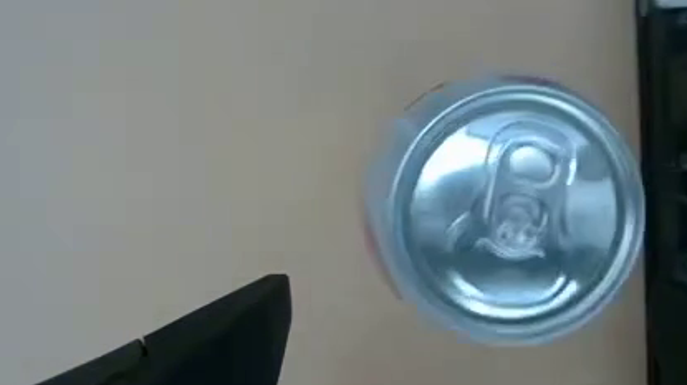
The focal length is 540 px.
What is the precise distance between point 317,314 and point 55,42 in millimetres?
156

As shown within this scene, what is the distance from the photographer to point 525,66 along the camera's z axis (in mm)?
224

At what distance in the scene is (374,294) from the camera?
23.9 centimetres

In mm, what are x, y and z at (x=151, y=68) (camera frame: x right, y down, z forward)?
(-78, -51, 238)

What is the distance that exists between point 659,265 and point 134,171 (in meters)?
0.230

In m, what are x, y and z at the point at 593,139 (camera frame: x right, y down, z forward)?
(0.070, -0.015, 0.143)

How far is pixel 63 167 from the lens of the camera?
245mm

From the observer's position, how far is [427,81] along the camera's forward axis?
0.749 ft

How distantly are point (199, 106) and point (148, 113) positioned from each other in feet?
0.070

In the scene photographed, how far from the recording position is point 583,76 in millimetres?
222

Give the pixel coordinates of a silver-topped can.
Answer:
(514, 217)

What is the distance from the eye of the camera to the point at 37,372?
0.839 feet

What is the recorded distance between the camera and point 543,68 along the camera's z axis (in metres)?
0.223

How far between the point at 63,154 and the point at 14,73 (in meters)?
0.037

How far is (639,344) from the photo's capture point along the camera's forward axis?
23.3 cm
